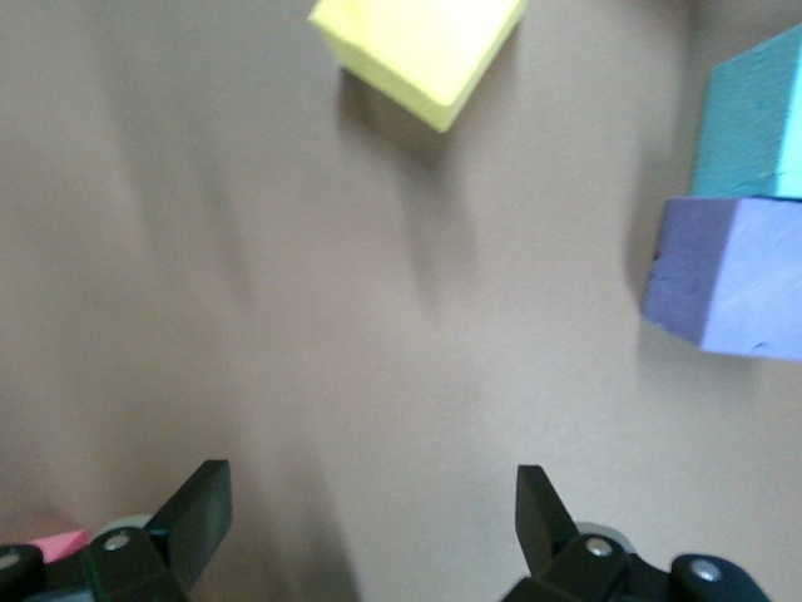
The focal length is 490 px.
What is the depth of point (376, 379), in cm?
25.9
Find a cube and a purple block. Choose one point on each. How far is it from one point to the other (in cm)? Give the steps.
Cube: pixel (424, 50), depth ≈ 17.0 cm
Purple block: pixel (724, 282), depth ≈ 18.5 cm
Offset across the image ≈ 14.2 cm
Depth offset = 18.5 - 17.0 = 1.5 cm
Distance = √(offset across the image² + depth offset²) = √(14.2² + 1.5²) = 14.3 cm
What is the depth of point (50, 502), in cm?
28.4
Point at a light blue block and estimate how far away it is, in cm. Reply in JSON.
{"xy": [749, 138], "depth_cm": 19.5}
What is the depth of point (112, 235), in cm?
25.1
